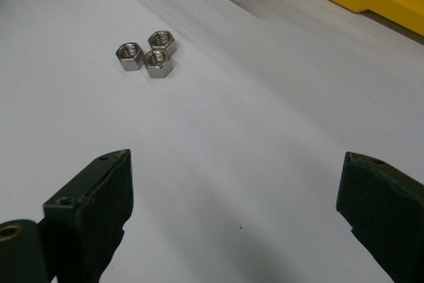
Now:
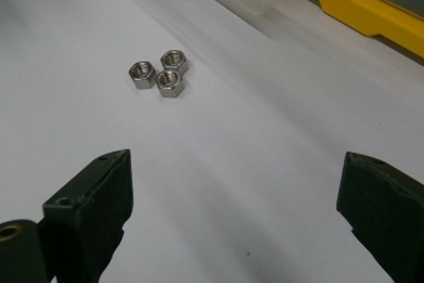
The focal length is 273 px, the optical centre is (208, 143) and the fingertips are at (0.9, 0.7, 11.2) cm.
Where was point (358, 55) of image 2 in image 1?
[347, 31]
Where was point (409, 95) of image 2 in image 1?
[400, 68]
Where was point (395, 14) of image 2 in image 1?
out of view
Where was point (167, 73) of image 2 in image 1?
[155, 53]
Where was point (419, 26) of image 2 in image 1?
out of view
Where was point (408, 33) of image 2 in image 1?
[396, 6]
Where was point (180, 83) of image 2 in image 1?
[168, 63]
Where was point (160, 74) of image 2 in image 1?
[148, 54]
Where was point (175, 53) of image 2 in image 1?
[163, 34]
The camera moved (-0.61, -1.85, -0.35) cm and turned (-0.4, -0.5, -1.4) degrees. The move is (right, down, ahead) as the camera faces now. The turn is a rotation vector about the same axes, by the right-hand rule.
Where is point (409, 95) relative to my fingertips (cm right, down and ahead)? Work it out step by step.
Match in image 1: (400, 68)
Lens distortion: small
Corrected for the turn = (400, 68) rotated by (0.4, 0.5, 1.4) degrees = (406, 70)
Parallax in y = 70 - 95 = -25 px
Pixels from centre = 70 - 143 = -73 px
Depth = (focal length * move down - pixels from centre * move ahead) / parallax = (273 * (-1.85) - (-73) * (-0.35)) / (-25) = (-505.05 - 25.55) / (-25) = -530.6 / (-25) = 21.2 cm
Right of the camera ≈ 15.8 cm
Down from the camera ≈ -3.8 cm
Offset = (right, down, depth) - fingertips = (15.8, -3.8, 21.2) - (0.9, 0.7, 11.2) = (14.9, -4.5, 10.0) cm
Is that point where the fingertips would close? no
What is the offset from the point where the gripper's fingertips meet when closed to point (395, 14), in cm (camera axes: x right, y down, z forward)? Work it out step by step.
Match in image 1: out of view, so can't triangulate
Estimated depth ≈ 22.2 cm
Right of the camera ≈ 15.4 cm
Down from the camera ≈ -10.6 cm
Offset = (right, down, depth) - fingertips = (15.4, -10.6, 22.2) - (0.9, 0.7, 11.2) = (14.5, -11.3, 11.0) cm
Is that point where the fingertips would close? no
